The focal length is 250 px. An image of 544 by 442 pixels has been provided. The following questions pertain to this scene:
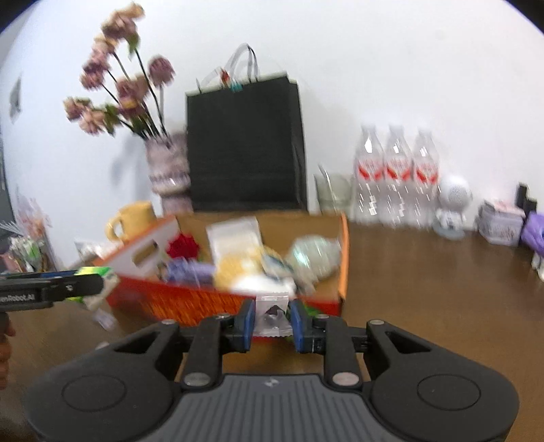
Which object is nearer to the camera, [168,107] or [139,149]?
[168,107]

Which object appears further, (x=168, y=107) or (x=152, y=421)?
(x=168, y=107)

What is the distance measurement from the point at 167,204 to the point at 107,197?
46.1 cm

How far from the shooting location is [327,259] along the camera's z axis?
32.0cm

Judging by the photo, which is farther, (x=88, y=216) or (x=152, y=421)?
(x=88, y=216)

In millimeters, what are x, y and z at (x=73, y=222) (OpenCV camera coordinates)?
(-1048, -116, 1018)

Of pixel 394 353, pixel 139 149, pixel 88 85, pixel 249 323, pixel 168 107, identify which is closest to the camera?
pixel 394 353

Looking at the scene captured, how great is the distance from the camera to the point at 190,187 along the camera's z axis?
2.020ft

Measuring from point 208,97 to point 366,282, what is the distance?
1.590 feet

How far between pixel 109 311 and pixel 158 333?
1.048 feet

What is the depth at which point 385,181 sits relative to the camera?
1.581 ft

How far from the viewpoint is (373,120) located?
18.94 inches

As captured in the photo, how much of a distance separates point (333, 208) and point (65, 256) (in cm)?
161.2

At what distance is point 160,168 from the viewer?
0.56 metres

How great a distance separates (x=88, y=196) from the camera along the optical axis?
891mm

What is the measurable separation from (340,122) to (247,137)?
21.4cm

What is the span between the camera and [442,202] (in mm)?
460

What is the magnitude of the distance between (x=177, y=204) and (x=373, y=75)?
0.57 m

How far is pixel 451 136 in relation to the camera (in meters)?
0.43

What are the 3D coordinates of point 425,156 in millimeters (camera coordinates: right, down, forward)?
(317, -181, 433)

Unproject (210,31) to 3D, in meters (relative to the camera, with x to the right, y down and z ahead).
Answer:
(-0.165, -0.564, 0.478)

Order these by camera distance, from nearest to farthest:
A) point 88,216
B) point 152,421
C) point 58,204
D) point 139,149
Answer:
1. point 152,421
2. point 139,149
3. point 88,216
4. point 58,204

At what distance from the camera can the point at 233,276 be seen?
0.29m
